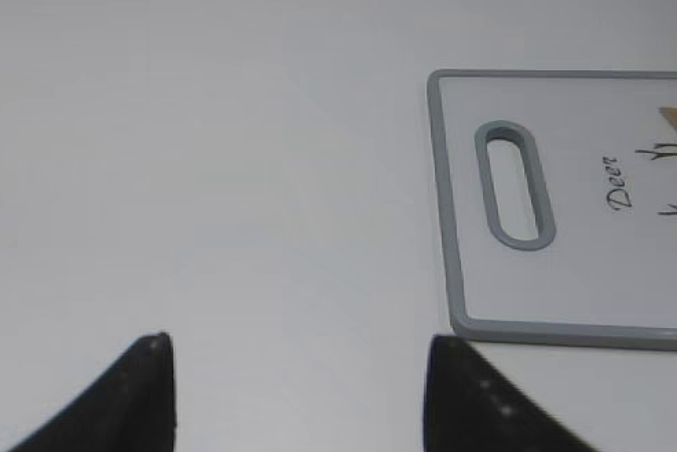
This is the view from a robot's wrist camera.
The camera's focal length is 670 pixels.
**Question:** The cutting board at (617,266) — left of the gripper or not? Answer yes or no.
**Answer:** no

**Question:** Is the handle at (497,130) on the gripper's right or left side?
**Answer:** right

**Question:** What advance is still needed to bring the fingertips level with the cutting board? No need to be exact.
**Answer:** approx. 26 cm

**Question:** Is the gripper going to be short of the handle even after moving 87 cm in the direction it points? Answer yes or no.
**Answer:** no

